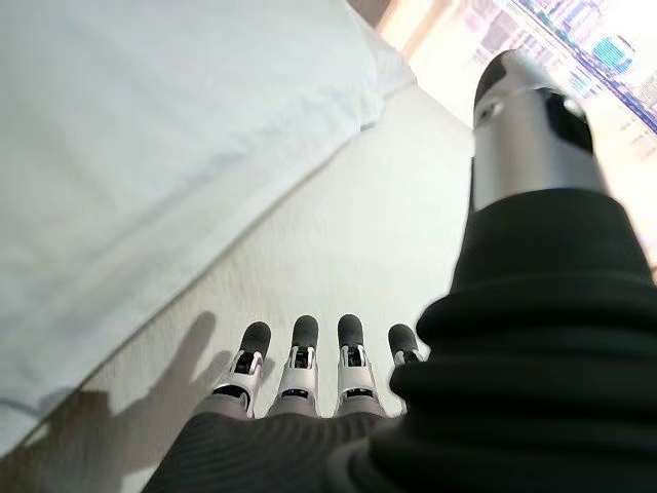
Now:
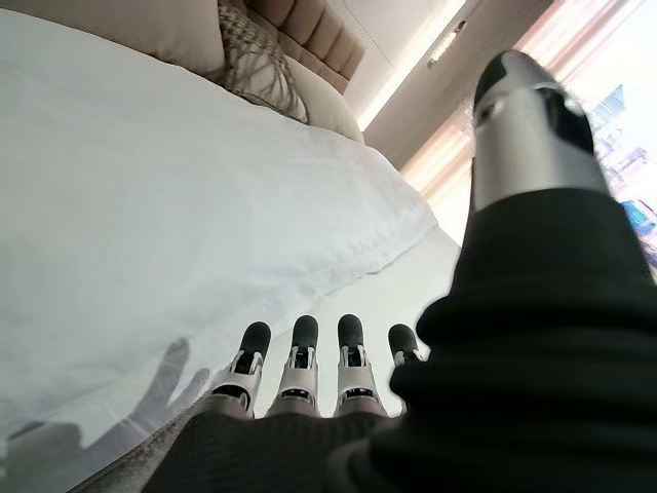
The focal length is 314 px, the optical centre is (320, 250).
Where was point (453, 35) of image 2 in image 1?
out of view
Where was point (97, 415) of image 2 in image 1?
[161, 117]
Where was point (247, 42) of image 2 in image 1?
out of view
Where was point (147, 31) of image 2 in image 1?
out of view
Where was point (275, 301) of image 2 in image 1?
[278, 70]
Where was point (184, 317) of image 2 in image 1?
[202, 66]
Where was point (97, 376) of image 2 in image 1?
[148, 94]
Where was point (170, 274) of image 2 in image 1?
[177, 34]
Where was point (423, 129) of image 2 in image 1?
out of view
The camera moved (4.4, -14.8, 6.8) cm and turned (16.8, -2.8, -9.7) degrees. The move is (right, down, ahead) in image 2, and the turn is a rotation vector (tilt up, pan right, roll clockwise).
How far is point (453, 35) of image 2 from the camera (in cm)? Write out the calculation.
In image 1: out of view, so can't triangulate
Estimated depth ≈ 205.3 cm
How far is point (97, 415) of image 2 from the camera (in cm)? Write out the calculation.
In image 1: (161, 117)
Lens distortion: small
Corrected for the turn = (161, 117) rotated by (-16.8, 2.8, 9.7) degrees = (207, 197)
Parallax in y = 197 - 415 = -218 px
Pixels from centre = 197 - 250 = -53 px
Depth = (focal length * move down - pixels from centre * move ahead) / parallax = (314 * (-14.8) - (-53) * 6.8) / (-218) = (-4647.2 - (-360.4)) / (-218) = -4286.8 / (-218) = 19.7 cm
